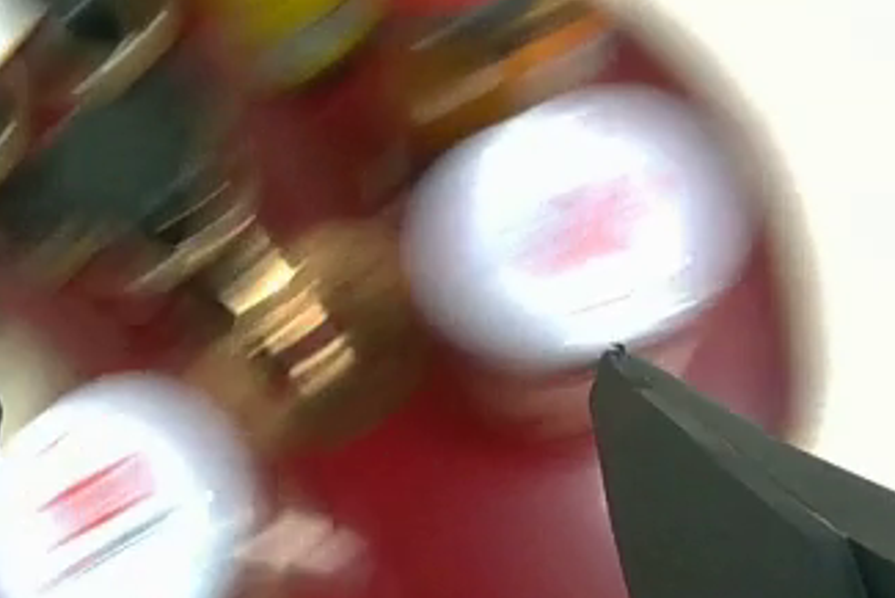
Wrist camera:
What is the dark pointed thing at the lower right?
A gripper finger
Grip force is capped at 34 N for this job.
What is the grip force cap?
34 N
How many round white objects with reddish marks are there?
Two
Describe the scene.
A blurry view looks down on a red surface with a rounded edge, holding a jumble of objects including bright white round ones, gold-brown ones and a yellow one. A pale area lies beyond the edge at the upper right. A dark pointed gripper finger reaches in from the lower right.
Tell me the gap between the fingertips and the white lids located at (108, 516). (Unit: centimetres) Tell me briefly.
I estimate 11.6 centimeters.
